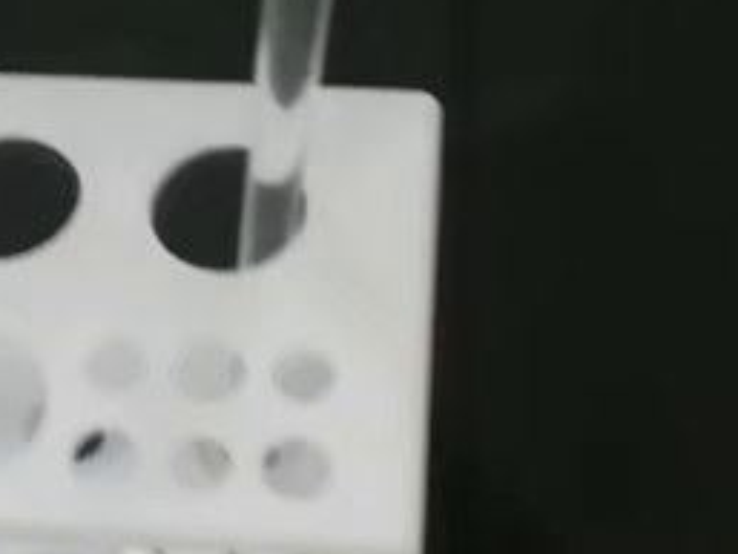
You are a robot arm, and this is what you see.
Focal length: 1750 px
1. how far away is pixel x=64, y=139 from the camera in this shot
Measure in centimetres.
24.5 cm
2. depth from camera for pixel x=397, y=374
Measure in centimetres.
22.8 cm
3. I need the actual distance from pixel x=397, y=374 to pixel x=615, y=271, not the on-screen one. Measure in centimetres.
11.9 cm
4. Which one is more distant from the lens: pixel x=81, y=188 or pixel x=615, y=271?
pixel x=615, y=271
5. distance camera pixel x=185, y=96
Measure in centimetres.
24.9 cm
6. What's the distance from my viewpoint to pixel x=101, y=110 (centimetres)?
24.8 cm
